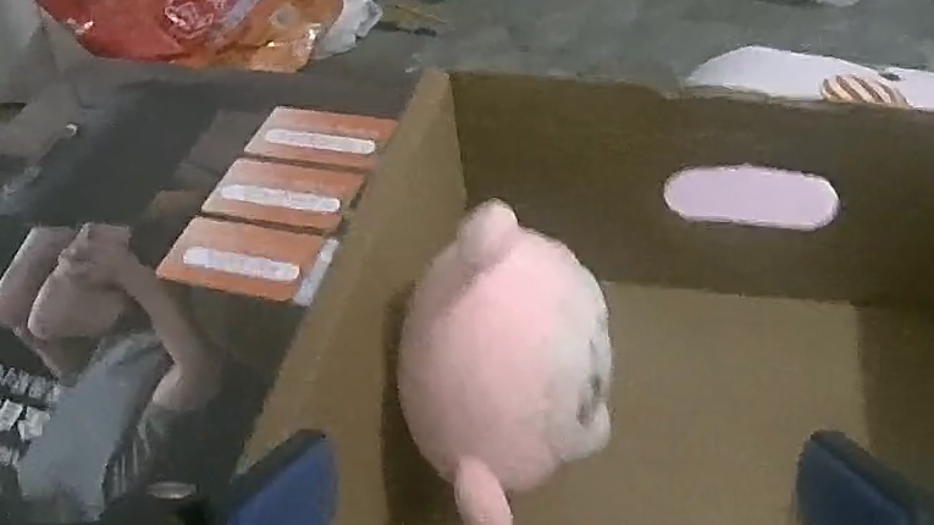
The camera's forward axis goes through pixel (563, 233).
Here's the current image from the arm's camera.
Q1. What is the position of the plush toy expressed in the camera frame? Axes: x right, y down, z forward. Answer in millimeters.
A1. (-20, 36, 294)

